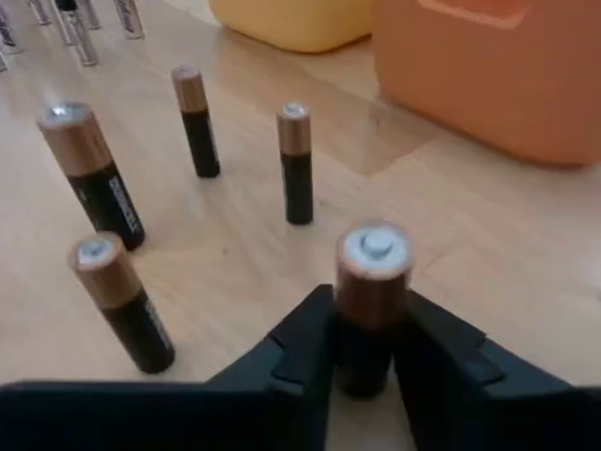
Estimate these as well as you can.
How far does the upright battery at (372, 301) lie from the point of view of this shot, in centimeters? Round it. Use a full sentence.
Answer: The upright battery at (372, 301) appears at a camera distance of 7cm.
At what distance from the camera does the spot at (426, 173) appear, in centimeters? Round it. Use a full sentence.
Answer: In camera coordinates, the spot at (426, 173) has a depth of 16cm.
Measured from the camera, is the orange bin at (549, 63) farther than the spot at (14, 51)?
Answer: No
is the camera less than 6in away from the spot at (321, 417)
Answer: Yes
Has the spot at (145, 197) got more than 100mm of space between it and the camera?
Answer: Yes
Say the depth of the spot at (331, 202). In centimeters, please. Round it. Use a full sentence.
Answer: From the lens, the spot at (331, 202) is about 15cm away.
